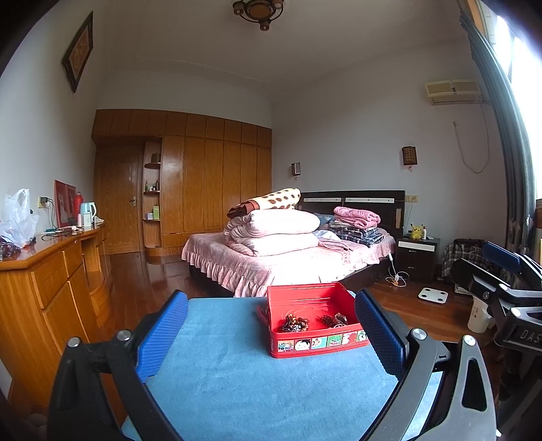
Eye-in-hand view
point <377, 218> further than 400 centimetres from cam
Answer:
no
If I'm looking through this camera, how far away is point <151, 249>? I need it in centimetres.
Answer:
312
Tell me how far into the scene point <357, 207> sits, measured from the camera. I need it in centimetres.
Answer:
274
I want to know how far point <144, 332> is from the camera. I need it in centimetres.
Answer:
6
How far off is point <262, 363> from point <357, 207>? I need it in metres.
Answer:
2.75
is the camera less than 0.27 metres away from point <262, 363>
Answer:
no
